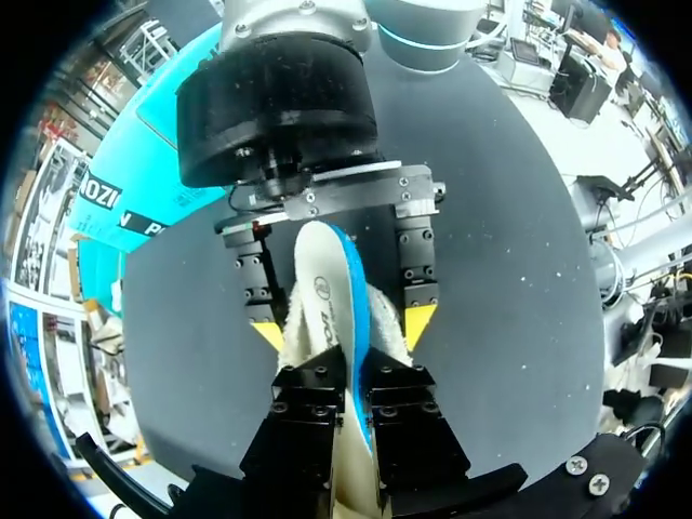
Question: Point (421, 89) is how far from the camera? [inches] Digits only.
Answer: 8.4

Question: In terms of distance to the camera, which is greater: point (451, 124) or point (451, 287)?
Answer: point (451, 124)

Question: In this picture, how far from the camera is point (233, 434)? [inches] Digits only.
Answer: 6.5

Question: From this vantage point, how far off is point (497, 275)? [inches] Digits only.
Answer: 6.1

